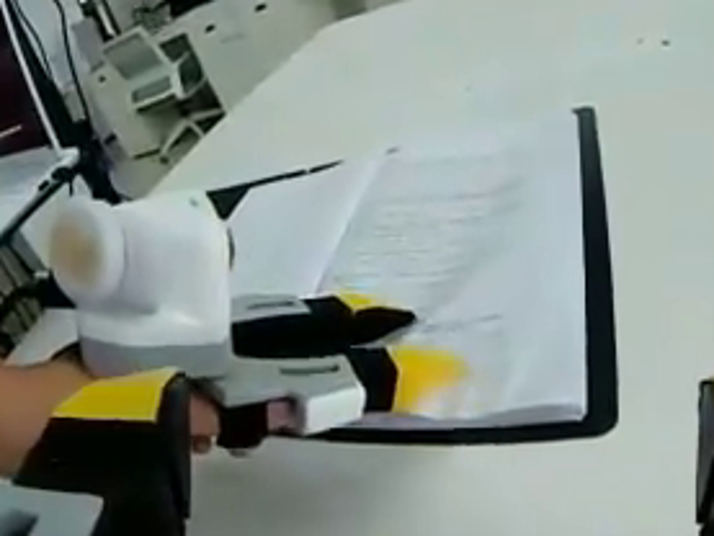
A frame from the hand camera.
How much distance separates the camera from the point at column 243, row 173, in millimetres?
663 mm
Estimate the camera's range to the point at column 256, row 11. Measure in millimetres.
2563 mm
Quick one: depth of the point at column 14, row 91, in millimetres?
558 mm
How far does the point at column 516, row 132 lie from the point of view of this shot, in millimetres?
448 mm
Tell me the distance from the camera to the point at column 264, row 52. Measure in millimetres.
2669 mm
